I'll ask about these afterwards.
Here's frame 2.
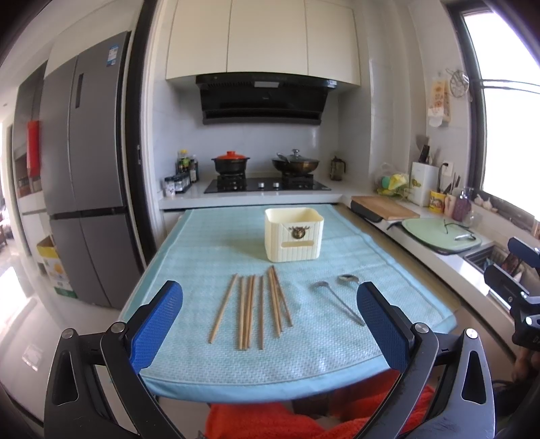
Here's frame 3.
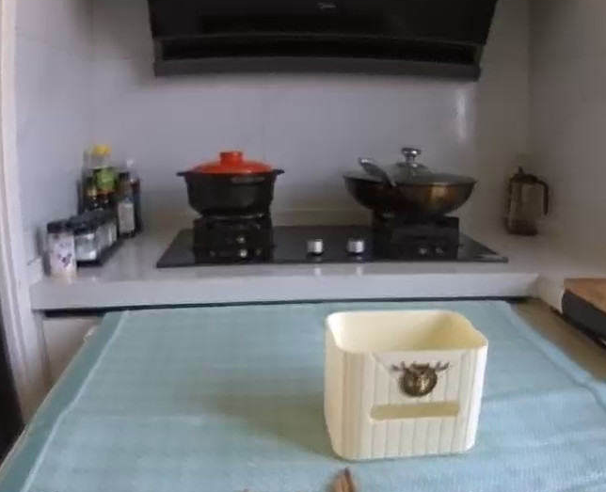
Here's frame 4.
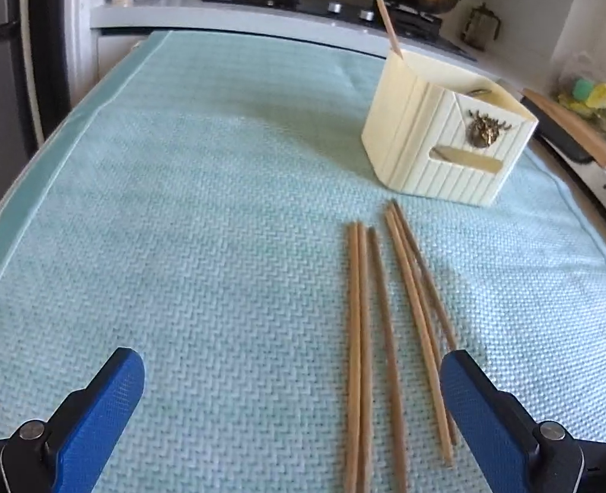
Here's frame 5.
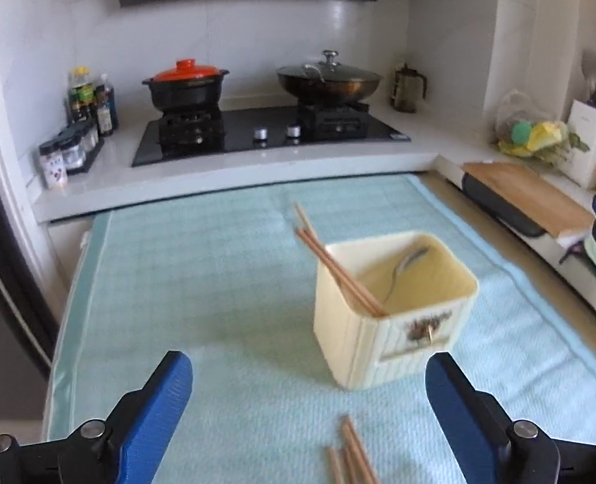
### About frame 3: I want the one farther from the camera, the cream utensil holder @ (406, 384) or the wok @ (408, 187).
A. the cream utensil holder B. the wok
B

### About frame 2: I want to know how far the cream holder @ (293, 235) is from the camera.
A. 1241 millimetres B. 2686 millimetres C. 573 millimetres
C

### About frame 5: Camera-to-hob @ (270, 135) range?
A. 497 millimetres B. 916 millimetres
B

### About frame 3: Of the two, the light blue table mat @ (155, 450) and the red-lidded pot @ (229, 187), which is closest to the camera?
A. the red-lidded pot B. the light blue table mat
B

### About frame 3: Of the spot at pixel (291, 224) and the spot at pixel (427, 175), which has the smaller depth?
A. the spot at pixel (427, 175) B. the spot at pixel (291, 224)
A

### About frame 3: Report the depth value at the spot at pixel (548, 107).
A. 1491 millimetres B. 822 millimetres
A

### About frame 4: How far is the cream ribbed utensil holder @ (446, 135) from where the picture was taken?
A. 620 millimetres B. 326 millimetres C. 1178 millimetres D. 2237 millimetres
B

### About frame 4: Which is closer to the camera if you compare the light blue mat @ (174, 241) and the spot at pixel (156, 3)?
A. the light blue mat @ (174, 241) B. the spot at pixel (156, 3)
A

